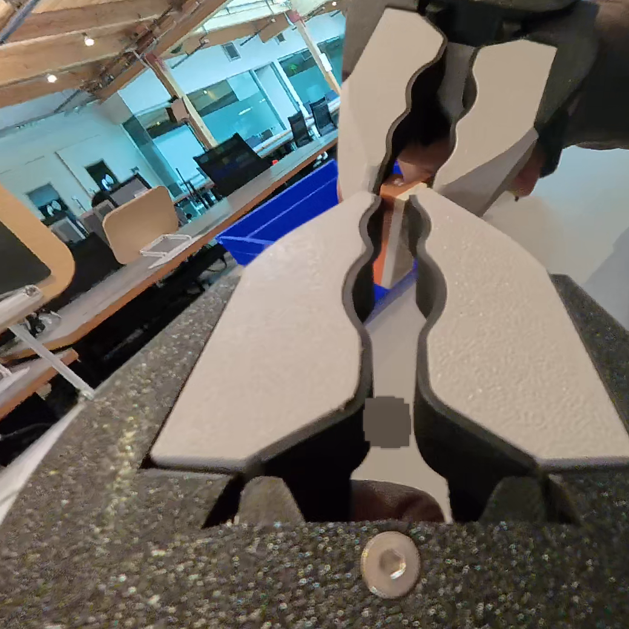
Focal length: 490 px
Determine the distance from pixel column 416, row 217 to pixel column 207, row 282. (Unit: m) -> I'd say 4.223 m.
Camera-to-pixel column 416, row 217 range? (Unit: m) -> Roughly 0.113 m from the viewpoint.
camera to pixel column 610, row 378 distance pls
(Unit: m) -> Roughly 0.070 m from the viewpoint.
